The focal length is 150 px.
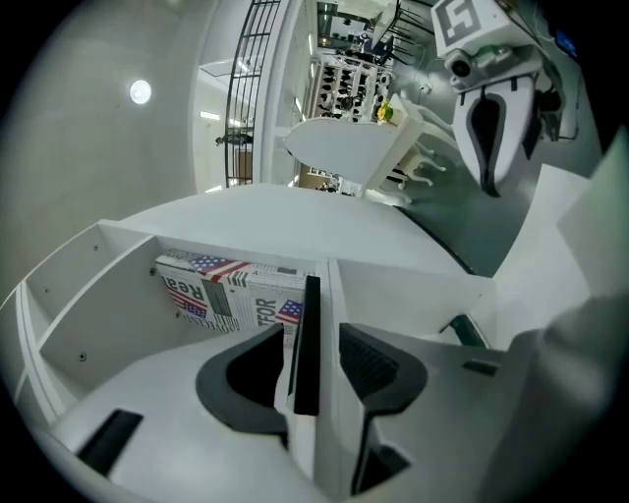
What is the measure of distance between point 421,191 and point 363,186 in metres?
0.787

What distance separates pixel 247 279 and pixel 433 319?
49.4 cm

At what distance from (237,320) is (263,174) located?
12.839ft

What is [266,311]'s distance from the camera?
0.698ft

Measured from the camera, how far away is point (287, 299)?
19.4cm

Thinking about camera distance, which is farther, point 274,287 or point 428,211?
point 428,211

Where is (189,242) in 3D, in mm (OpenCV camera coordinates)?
(-197, -13, 193)

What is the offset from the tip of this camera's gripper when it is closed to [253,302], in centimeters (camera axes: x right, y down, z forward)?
(-9.7, 2.2, 9.1)

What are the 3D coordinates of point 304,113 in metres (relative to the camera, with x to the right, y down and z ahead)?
(-0.309, -4.159, 3.531)

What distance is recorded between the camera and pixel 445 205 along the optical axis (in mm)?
1197

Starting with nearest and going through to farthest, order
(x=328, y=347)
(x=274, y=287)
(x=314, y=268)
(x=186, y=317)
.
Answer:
(x=328, y=347)
(x=274, y=287)
(x=314, y=268)
(x=186, y=317)

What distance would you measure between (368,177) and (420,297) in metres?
1.527

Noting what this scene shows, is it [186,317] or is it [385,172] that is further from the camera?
[385,172]

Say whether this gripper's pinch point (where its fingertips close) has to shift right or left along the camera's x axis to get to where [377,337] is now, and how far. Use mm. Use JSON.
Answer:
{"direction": "right", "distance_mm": 26}

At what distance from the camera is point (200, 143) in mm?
3264

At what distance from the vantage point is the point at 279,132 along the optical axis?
112.67 inches

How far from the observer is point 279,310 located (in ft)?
0.688

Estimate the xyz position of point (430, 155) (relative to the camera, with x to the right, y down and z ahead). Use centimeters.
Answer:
(129.8, -106.1, 123.1)

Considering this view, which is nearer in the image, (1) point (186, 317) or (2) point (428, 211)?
(1) point (186, 317)

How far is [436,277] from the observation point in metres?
0.248

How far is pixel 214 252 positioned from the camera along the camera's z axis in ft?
0.665

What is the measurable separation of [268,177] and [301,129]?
2.776 metres

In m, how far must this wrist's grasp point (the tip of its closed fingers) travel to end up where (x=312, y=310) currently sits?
0.012

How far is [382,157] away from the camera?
45.77 inches

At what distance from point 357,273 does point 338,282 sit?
7.1cm

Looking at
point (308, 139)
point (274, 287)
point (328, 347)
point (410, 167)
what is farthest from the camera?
point (410, 167)

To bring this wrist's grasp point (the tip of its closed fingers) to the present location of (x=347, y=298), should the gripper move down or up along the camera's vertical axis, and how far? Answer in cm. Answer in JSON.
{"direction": "down", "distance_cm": 3.7}
